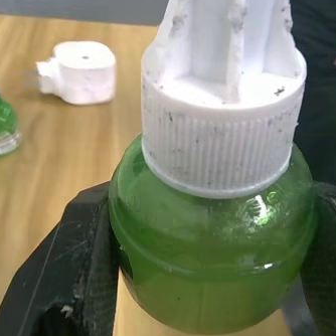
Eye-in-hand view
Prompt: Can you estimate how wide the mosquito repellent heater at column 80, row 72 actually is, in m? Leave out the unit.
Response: 0.076

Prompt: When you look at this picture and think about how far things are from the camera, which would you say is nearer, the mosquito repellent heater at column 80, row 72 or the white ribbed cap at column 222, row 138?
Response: white ribbed cap

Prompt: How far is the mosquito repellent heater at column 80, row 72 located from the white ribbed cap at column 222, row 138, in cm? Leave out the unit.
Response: 35.0

